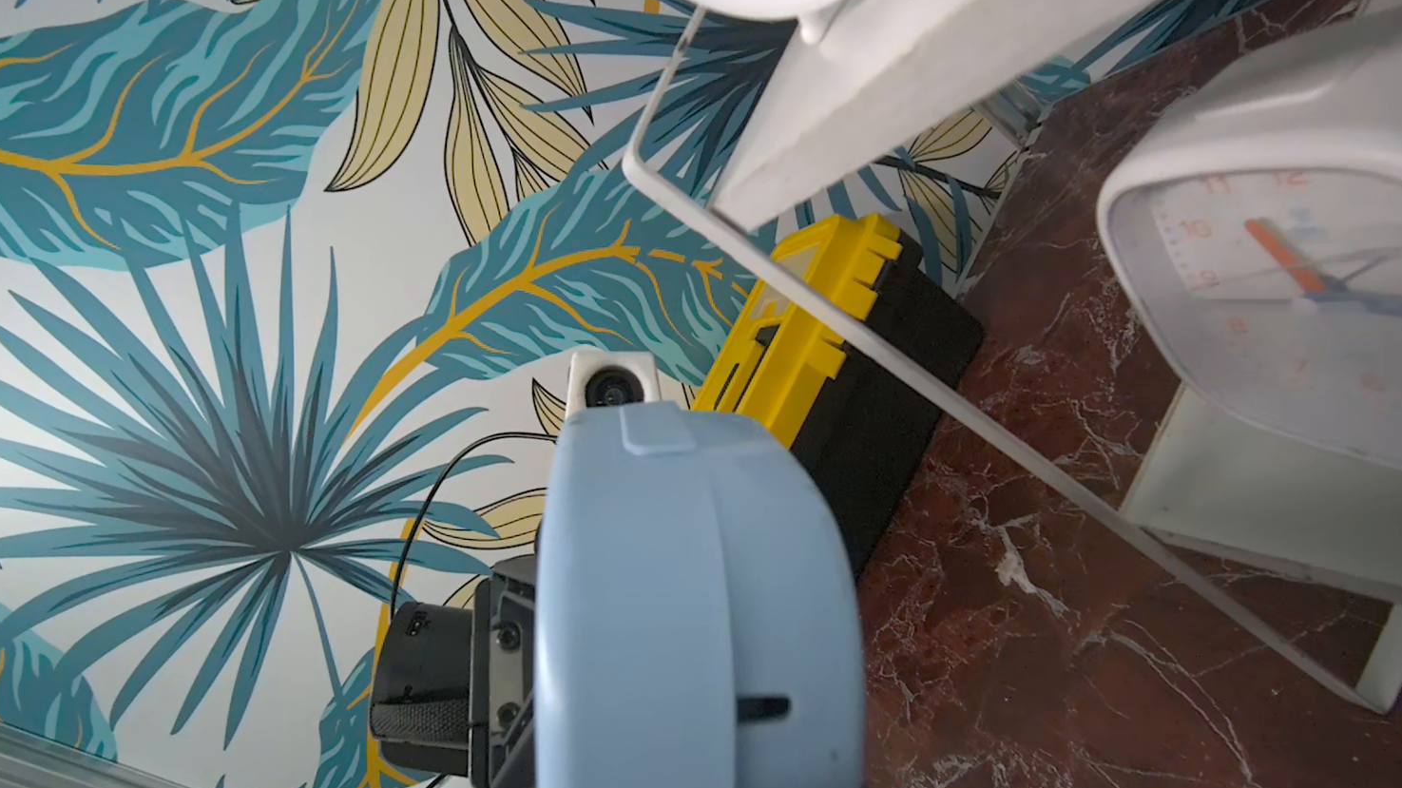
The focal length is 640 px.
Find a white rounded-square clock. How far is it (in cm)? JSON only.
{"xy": [1358, 216], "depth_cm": 12.6}
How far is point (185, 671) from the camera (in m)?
0.592
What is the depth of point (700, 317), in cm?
68.6
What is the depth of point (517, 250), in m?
0.626
